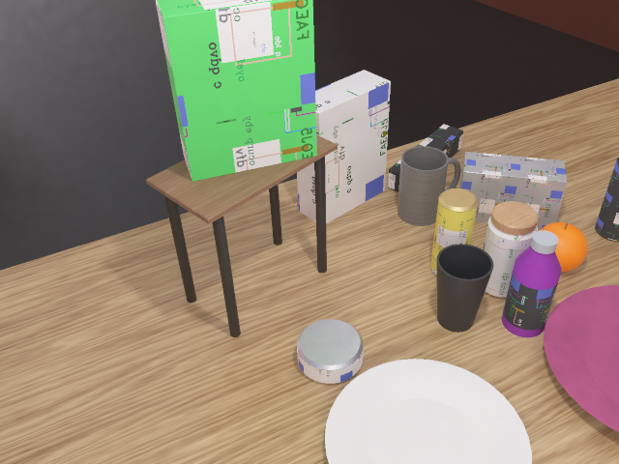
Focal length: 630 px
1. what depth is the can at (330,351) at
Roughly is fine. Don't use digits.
Seventy-nine centimetres
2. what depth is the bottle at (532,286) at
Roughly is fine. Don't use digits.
Seventy-eight centimetres
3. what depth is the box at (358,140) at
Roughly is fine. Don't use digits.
One hundred centimetres
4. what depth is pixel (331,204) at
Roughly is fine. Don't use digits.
One hundred three centimetres
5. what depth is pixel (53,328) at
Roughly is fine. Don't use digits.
Eighty-eight centimetres
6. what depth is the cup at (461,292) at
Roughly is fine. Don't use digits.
Seventy-nine centimetres
